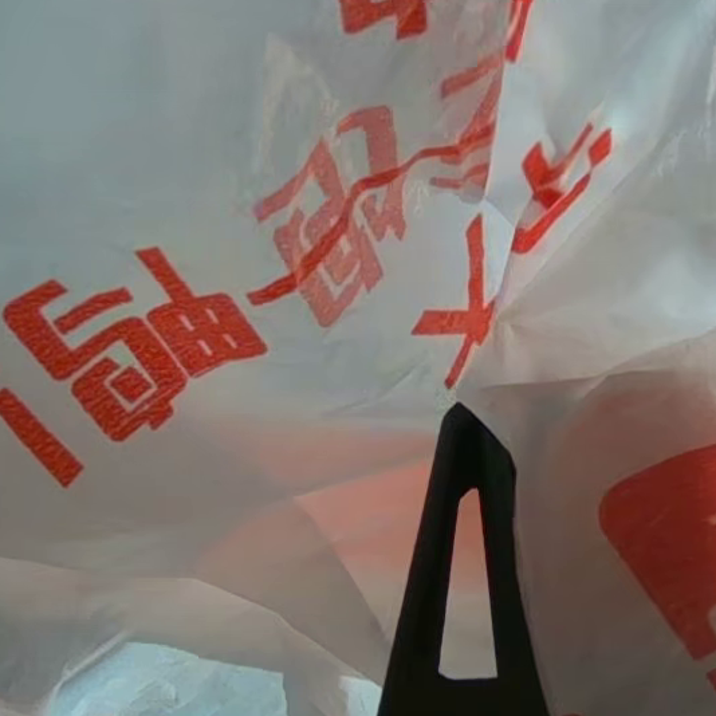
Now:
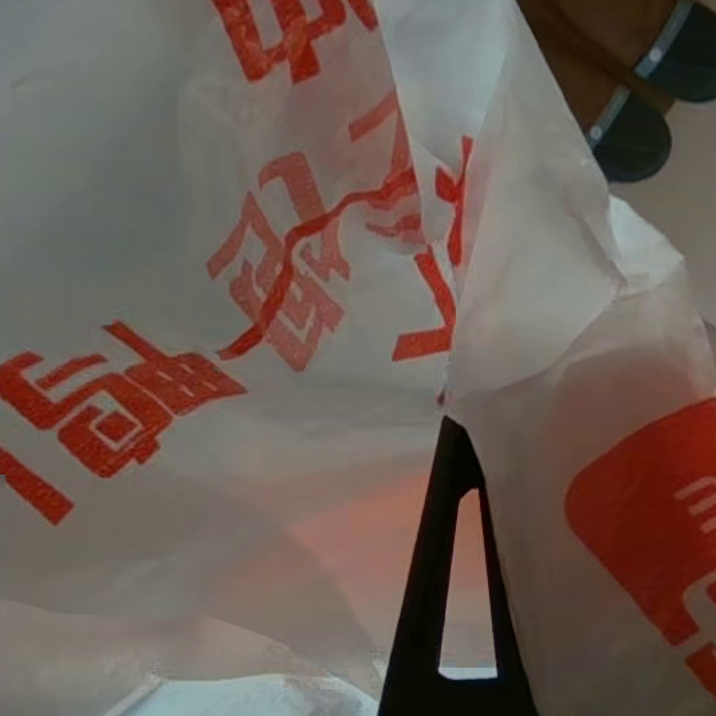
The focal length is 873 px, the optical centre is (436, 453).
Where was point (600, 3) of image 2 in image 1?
out of view
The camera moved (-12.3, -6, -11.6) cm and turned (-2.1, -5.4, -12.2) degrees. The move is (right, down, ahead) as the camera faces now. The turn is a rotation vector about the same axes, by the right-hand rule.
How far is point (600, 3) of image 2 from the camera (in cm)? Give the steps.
In image 1: out of view, so can't triangulate
Estimated depth ≈ 98.4 cm
